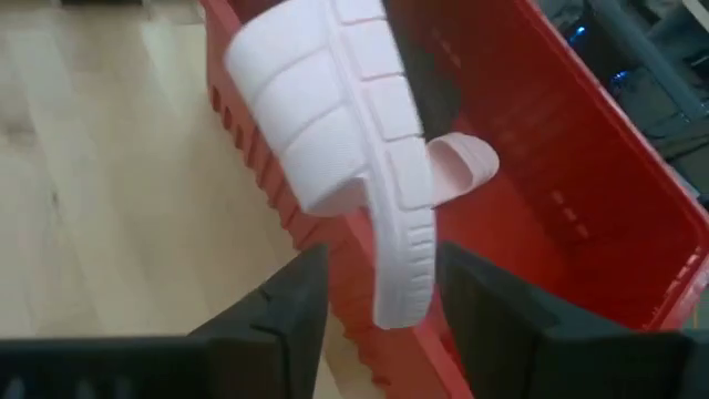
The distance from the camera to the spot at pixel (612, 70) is 2.547 meters.
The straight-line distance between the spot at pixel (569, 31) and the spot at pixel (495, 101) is 2.840 meters.
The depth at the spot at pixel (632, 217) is 0.508 meters.
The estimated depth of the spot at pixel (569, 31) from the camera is 2.768 meters.
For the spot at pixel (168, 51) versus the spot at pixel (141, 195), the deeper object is the spot at pixel (168, 51).
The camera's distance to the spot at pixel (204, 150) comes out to 0.471 meters.
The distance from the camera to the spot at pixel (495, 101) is 0.605 meters.
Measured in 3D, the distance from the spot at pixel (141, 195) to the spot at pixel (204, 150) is 0.097 meters.
